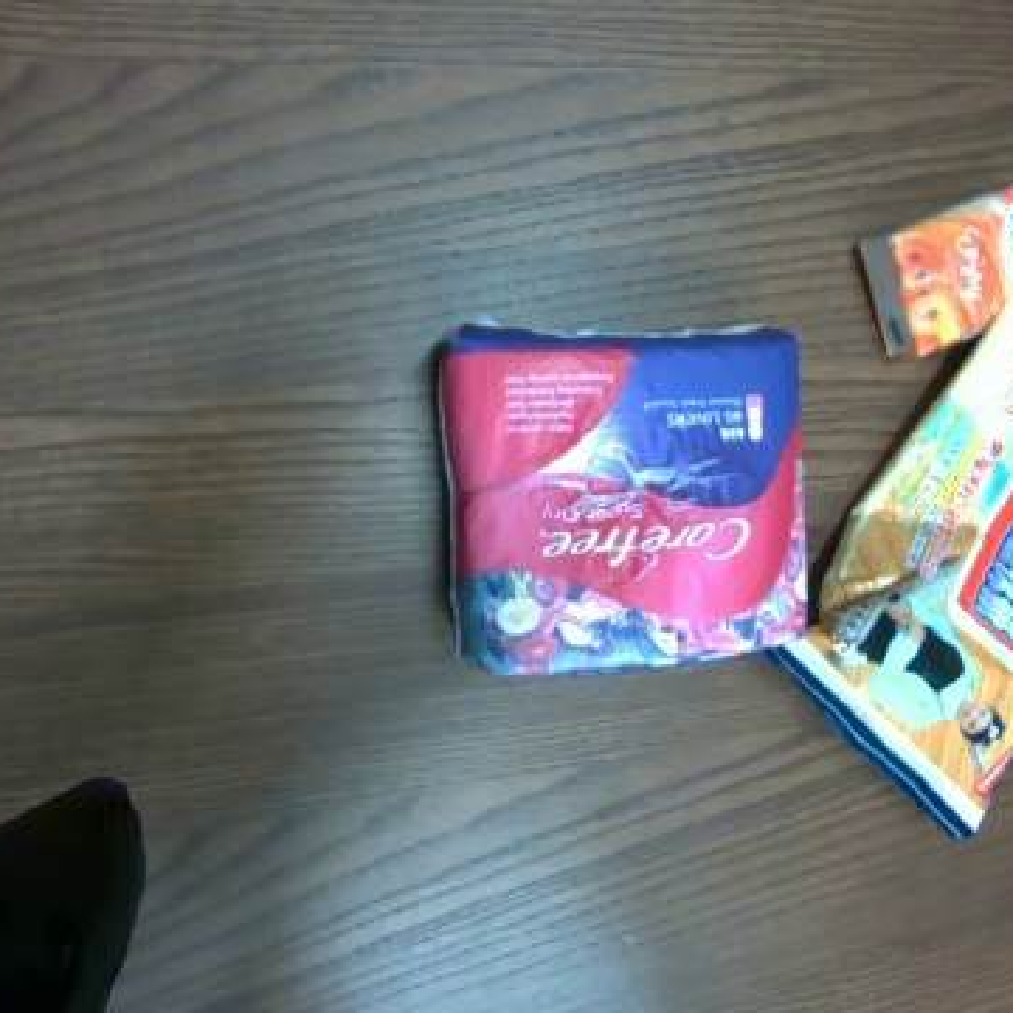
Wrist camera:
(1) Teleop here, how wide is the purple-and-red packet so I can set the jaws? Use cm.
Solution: 12.8
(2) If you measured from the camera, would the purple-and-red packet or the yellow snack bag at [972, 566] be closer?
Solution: purple-and-red packet
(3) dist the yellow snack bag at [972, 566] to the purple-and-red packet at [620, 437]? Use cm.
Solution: 17.3
